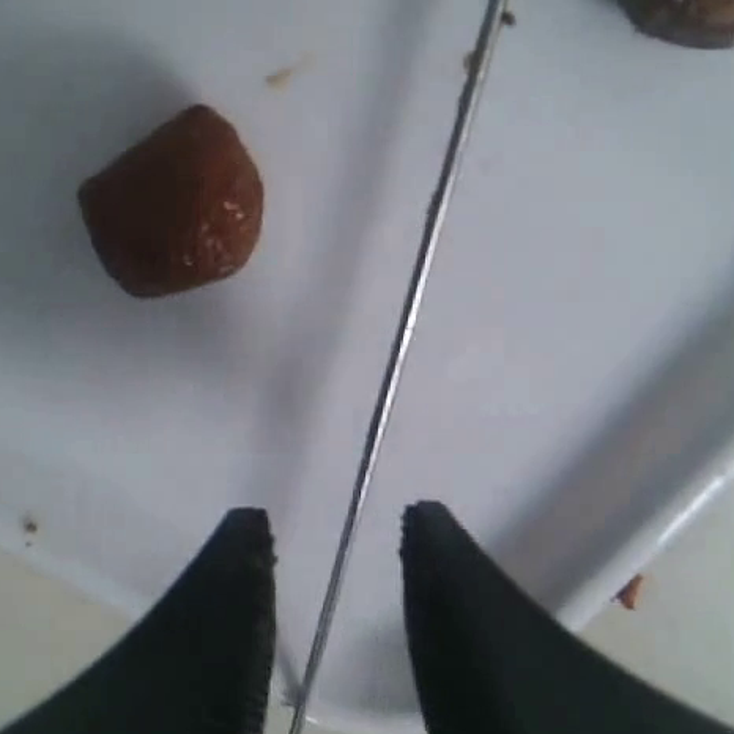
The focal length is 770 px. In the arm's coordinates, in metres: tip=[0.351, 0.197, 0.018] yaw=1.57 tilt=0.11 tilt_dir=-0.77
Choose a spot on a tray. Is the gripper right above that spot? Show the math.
Tray: at (627, 315)
Where the gripper would land: (342, 475)
Gap right in the image ~ 0.046 m
Gap up in the image ~ 0.034 m
Image right, in the arm's axes = (cos(yaw), sin(yaw)) = (cos(1.57), sin(1.57)) = (0.001, 1.000)
Image up, in the arm's axes = (-sin(yaw), cos(yaw)) = (-1.000, 0.001)
Move = gap right * image right + gap up * image up = 0.046 * (0.001, 1.000) + 0.034 * (-1.000, 0.001) = (-0.034, 0.046) m
New position = tip + move = (0.351, 0.197) + (-0.034, 0.046) = (0.317, 0.243) m
Length of the move = sqrt((-0.034)**2 + 0.046**2) = 0.057 m
Lined up (within 0.02 m)? 0.057 >= 0.02, so no
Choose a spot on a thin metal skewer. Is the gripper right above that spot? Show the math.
Thin metal skewer: at (490, 27)
Where the gripper would land: (342, 475)
Gap right in the image ~ 0.019 m
Gap up in the image ~ 0.077 m
Image right, in the arm's axes = (cos(yaw), sin(yaw)) = (cos(1.57), sin(1.57)) = (0.001, 1.000)
Image up, in the arm's axes = (-sin(yaw), cos(yaw)) = (-1.000, 0.001)
Move = gap right * image right + gap up * image up = 0.019 * (0.001, 1.000) + 0.077 * (-1.000, 0.001) = (-0.077, 0.019) m
New position = tip + move = (0.351, 0.197) + (-0.077, 0.019) = (0.274, 0.216) m
Length of the move = sqrt((-0.077)**2 + 0.019**2) = 0.079 m
Lined up (within 0.02 m)? 0.079 >= 0.02, so no
